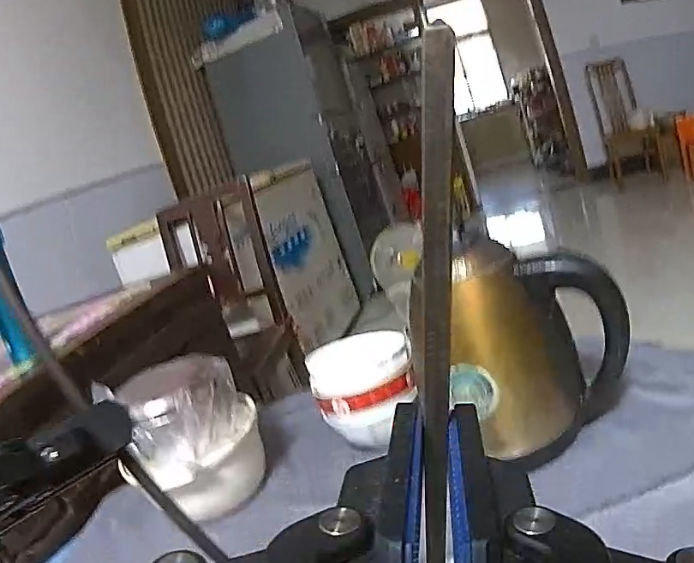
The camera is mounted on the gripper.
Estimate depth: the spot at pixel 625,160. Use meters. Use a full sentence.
The z-distance from the camera to the spot at pixel 625,160 is 3.91 meters.
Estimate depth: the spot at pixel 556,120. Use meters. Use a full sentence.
The z-distance from the camera to the spot at pixel 556,120 is 4.38 meters.
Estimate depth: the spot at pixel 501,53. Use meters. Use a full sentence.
The z-distance from the camera to the spot at pixel 501,53 is 4.27 meters.
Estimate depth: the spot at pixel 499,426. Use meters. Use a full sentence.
The z-distance from the camera to the spot at pixel 499,426 is 0.43 meters.
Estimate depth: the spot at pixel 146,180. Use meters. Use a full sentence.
The z-distance from the camera to the spot at pixel 146,180 is 2.38 meters.
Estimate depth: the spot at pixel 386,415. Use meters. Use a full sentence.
The z-distance from the camera to the spot at pixel 386,415 is 0.53 meters.
